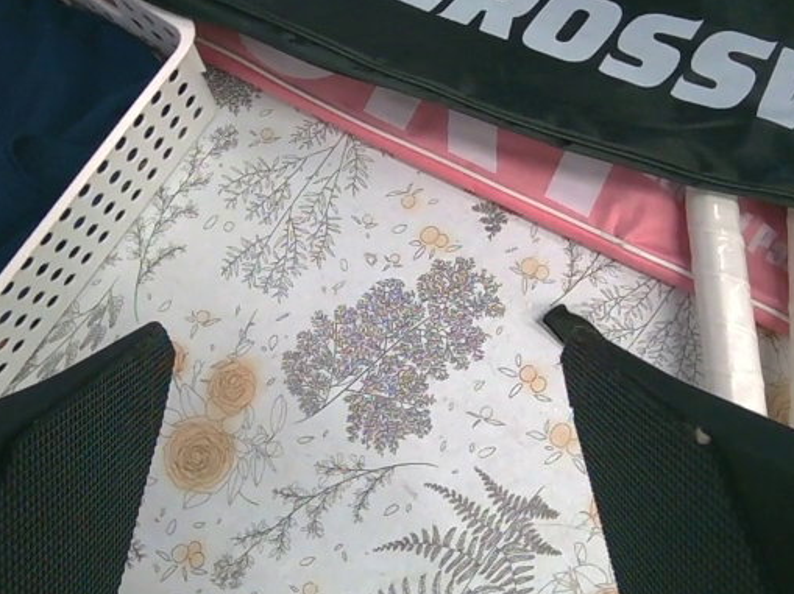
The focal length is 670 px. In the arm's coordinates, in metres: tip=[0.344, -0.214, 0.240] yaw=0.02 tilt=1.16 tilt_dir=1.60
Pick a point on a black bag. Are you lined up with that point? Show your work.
Black bag: pixel (524, 0)
Where the gripper would land if lowered straight down: (387, 404)
Error right in the image ≈ 0.083 m
Error up in the image ≈ 0.228 m
Image right, in the arm's axes = (cos(yaw), sin(yaw)) = (cos(0.02), sin(0.02)) = (1.000, 0.020)
Image up, in the arm's axes = (-sin(yaw), cos(yaw)) = (-0.020, 1.000)
Move = error right × image right + error up × image up = 0.083 × (1.000, 0.020) + 0.228 × (-0.020, 1.000) = (0.078, 0.230) m
New position = tip + move = (0.344, -0.214) + (0.078, 0.230) = (0.422, 0.016) m
Length of the move = √(0.078² + 0.230²) = 0.243 m
Lined up (within 0.02 m)? 0.243 ≥ 0.02, so no
